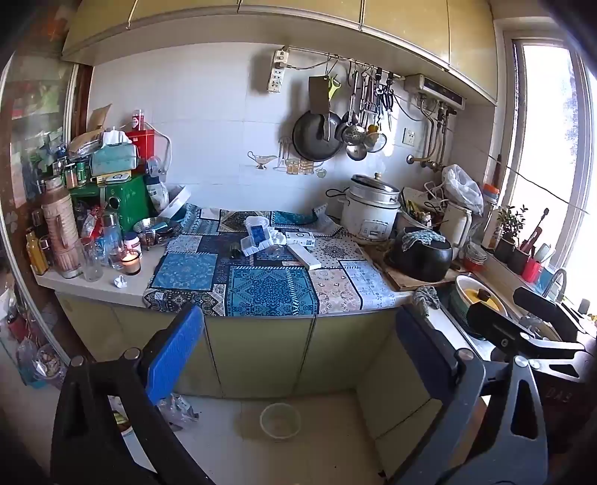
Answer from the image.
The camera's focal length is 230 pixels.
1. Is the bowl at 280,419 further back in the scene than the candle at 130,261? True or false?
True.
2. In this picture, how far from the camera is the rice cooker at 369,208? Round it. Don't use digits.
Eighty-nine centimetres.
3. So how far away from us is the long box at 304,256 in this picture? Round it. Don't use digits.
Eighty-one centimetres.
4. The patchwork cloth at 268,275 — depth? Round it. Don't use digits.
Seventy-one centimetres.
